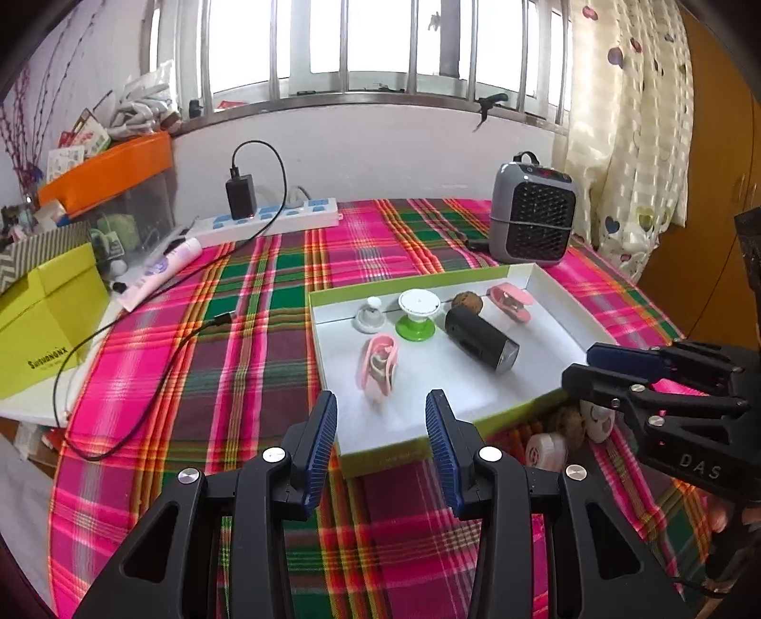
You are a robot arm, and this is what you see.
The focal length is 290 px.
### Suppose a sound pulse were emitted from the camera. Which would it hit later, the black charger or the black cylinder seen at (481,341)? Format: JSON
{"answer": "the black charger"}

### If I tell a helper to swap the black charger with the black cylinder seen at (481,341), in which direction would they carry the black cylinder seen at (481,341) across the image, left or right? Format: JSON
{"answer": "left"}

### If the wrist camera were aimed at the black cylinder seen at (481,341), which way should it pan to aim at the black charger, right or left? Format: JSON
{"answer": "left"}

